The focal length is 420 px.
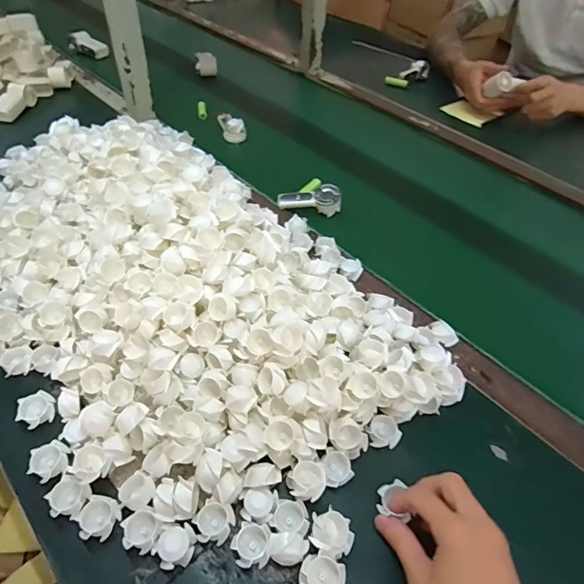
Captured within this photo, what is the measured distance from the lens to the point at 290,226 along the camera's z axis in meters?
0.588

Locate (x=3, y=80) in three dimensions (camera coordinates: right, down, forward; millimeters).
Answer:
(-544, -398, 801)

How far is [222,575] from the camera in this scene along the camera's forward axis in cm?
33.4

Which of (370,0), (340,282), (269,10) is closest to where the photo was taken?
(340,282)

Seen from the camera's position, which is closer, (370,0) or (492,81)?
(492,81)

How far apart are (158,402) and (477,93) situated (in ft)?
2.922

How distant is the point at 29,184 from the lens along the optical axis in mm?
622

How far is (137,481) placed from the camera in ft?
1.184

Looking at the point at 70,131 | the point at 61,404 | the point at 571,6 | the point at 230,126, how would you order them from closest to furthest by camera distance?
the point at 61,404 → the point at 70,131 → the point at 230,126 → the point at 571,6

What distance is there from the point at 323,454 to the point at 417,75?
0.951 m

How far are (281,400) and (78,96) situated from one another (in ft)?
2.745

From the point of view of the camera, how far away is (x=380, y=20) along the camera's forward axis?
2157 millimetres

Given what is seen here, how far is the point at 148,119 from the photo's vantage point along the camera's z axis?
788 mm

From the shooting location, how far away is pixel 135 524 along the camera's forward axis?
34.8 centimetres

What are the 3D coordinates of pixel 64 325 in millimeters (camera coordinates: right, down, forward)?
(-237, 35, 442)

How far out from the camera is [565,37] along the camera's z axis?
1033 mm

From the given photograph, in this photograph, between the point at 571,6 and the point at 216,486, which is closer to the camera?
the point at 216,486

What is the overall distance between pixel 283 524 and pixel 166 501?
98mm

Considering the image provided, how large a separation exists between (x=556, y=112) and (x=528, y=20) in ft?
1.105

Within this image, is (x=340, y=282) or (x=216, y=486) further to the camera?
(x=340, y=282)

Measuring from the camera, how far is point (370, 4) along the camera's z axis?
200.6 cm

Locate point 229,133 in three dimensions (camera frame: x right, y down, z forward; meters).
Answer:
(-0.114, -0.288, 0.774)

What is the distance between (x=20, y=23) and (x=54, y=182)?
71.4 centimetres
